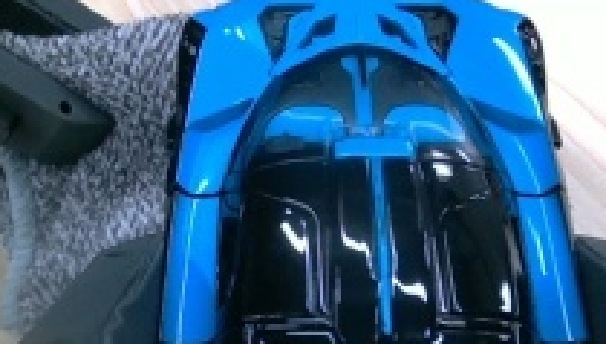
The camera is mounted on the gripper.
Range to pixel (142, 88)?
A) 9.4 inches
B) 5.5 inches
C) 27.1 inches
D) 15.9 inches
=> B)
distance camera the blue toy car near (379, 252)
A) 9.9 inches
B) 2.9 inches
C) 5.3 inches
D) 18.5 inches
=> B)
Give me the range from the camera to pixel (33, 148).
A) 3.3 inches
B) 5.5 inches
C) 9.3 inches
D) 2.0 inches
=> B)
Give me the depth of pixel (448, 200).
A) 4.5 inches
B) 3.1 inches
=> B)
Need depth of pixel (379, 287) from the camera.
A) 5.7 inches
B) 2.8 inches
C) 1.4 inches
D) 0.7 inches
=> B)
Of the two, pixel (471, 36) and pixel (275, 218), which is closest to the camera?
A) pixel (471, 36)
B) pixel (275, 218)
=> B)
